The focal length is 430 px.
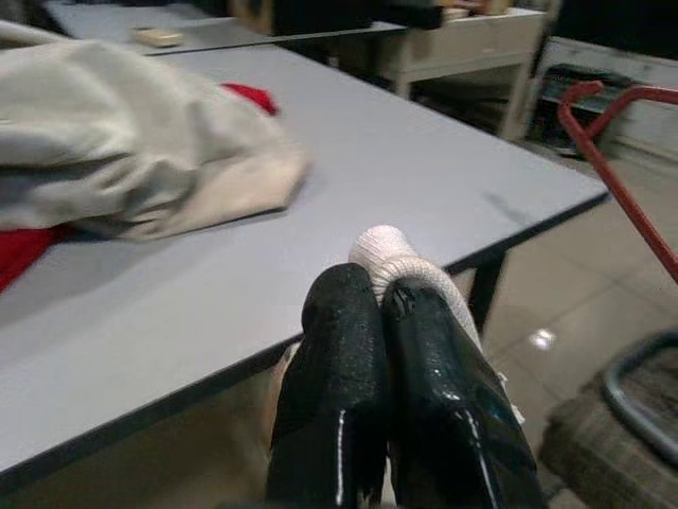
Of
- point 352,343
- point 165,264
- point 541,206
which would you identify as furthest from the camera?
point 541,206

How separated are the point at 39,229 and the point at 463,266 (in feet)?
0.946

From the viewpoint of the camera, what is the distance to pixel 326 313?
71mm

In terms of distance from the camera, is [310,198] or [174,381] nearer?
[174,381]

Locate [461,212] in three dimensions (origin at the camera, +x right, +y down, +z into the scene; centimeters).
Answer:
(10.2, -3.6, 36.8)

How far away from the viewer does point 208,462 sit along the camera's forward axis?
0.814 metres

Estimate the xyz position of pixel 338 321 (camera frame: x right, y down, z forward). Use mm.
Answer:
(0, 10, 68)

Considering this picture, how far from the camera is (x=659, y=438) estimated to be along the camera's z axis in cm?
49.4

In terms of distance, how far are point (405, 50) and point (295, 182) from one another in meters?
0.931

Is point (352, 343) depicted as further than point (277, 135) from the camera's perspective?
No

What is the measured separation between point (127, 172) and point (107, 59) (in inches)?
3.47

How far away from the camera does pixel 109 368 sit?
0.227 m

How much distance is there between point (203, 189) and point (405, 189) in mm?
177

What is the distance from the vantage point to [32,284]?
27.5 cm

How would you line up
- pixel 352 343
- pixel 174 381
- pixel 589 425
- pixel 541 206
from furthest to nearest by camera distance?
pixel 589 425 → pixel 541 206 → pixel 174 381 → pixel 352 343

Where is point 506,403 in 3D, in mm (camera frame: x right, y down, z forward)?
(24, 22, 63)

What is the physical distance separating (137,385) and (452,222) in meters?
0.256

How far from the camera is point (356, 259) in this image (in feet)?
0.323

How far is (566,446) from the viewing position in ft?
1.768

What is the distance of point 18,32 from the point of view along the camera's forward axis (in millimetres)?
327

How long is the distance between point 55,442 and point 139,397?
0.037 meters

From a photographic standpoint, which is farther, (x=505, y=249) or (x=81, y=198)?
(x=505, y=249)

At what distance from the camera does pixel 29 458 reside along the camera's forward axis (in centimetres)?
18.4
